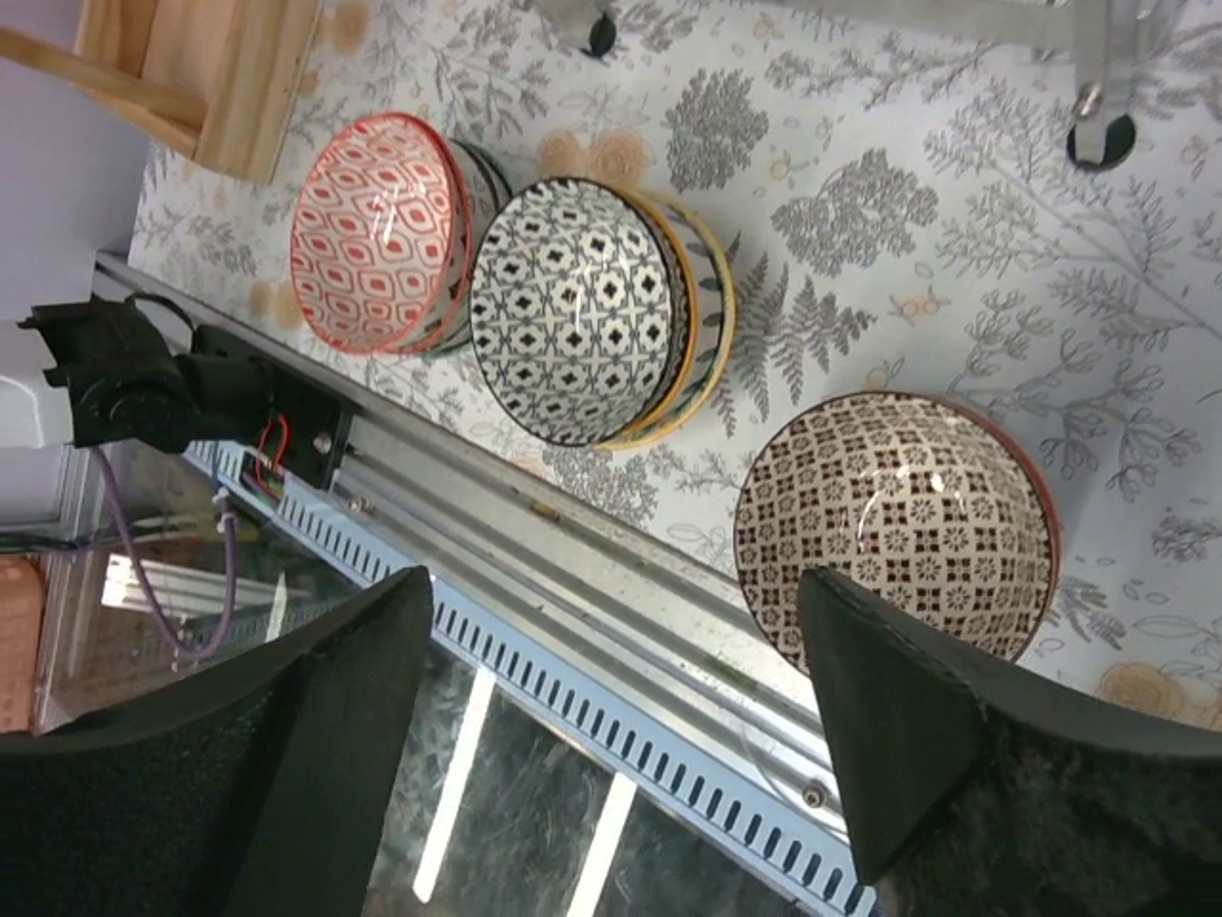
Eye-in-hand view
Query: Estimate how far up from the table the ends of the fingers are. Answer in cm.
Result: About 23.1 centimeters
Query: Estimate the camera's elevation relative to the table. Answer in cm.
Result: About 35.8 centimeters
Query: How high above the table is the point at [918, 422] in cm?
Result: About 8.3 centimeters
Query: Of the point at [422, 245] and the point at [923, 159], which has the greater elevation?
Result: The point at [422, 245]
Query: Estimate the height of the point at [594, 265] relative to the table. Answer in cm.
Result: About 4.9 centimeters
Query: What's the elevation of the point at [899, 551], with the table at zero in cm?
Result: About 8.6 centimeters
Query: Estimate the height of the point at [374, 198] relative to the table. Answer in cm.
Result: About 7.4 centimeters
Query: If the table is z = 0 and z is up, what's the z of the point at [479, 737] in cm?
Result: About 0.0 centimeters
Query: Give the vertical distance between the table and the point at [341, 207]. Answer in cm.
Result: About 8.7 centimeters
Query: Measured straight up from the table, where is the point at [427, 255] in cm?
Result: About 5.7 centimeters
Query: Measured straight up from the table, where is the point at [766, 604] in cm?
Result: About 7.2 centimeters
